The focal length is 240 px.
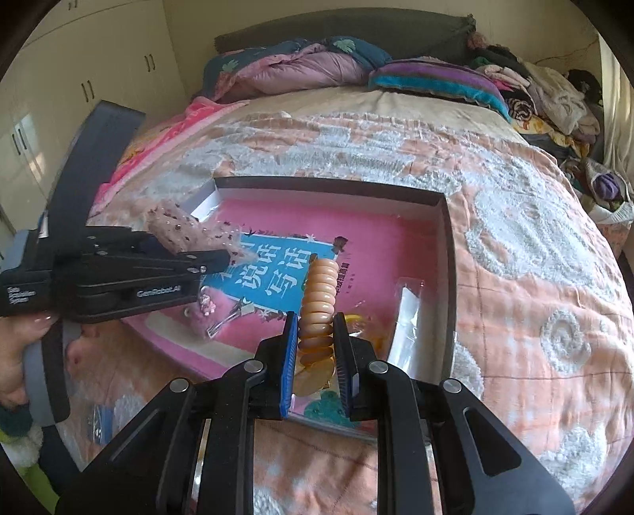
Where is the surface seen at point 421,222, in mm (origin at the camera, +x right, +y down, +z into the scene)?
(114, -39, 240)

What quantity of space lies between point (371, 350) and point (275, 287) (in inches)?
5.25

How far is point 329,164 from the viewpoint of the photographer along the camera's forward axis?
1.186 feet

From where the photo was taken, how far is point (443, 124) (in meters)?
0.49

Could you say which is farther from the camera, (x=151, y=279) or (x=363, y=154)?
(x=363, y=154)

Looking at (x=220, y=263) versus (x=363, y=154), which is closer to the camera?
(x=220, y=263)

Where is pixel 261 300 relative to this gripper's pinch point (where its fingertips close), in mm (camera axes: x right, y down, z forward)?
(-47, -1, 74)

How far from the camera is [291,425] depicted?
13.4 cm

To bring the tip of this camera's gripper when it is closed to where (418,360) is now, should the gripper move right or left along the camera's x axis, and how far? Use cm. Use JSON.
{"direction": "right", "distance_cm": 6.1}

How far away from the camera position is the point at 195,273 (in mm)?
125

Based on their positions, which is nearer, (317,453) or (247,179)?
(317,453)

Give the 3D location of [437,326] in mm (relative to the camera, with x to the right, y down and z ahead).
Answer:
(82, 45, 145)

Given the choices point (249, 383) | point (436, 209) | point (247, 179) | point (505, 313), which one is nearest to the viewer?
point (249, 383)

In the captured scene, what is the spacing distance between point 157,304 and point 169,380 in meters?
0.10

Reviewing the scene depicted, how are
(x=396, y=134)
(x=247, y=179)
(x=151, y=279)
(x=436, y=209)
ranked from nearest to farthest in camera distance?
1. (x=151, y=279)
2. (x=436, y=209)
3. (x=247, y=179)
4. (x=396, y=134)

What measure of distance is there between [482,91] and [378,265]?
3.347 feet

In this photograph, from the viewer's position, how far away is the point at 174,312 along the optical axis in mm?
204

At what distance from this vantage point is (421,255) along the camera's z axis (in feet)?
0.70

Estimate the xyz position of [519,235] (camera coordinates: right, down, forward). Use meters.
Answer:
(0.247, -0.029, 0.215)

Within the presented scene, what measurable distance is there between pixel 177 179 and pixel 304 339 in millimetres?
461

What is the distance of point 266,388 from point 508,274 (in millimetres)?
235

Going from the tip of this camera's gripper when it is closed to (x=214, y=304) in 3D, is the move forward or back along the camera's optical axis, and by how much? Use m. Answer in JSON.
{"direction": "forward", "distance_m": 0.042}

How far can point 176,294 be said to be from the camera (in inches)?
4.56

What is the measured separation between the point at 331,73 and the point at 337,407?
1.25 meters

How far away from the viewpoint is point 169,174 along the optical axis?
45.3 centimetres

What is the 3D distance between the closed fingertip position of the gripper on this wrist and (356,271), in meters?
0.09

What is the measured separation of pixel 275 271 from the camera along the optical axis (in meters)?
0.22
